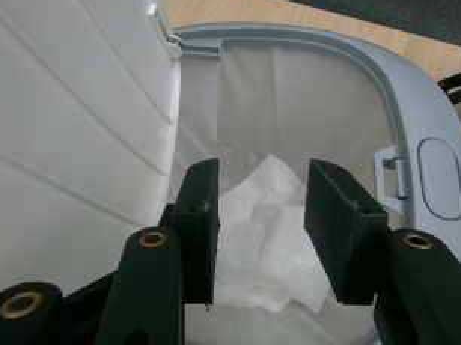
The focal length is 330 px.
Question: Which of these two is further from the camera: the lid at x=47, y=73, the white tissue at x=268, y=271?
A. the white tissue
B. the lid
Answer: A

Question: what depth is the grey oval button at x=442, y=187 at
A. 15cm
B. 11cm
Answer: A

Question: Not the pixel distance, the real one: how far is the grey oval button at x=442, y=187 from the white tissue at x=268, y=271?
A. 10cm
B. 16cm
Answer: A

